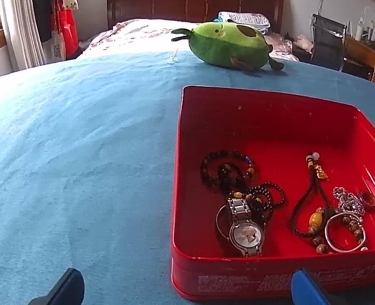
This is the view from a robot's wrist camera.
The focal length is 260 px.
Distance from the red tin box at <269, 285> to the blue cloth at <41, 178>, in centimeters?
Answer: 27.2 cm
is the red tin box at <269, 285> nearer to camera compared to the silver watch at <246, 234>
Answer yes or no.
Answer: yes
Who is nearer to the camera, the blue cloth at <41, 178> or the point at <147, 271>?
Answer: the point at <147, 271>
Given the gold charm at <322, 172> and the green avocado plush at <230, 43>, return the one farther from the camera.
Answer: the green avocado plush
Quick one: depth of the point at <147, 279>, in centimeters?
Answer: 18.3 cm
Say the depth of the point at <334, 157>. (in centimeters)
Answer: 32.2 cm
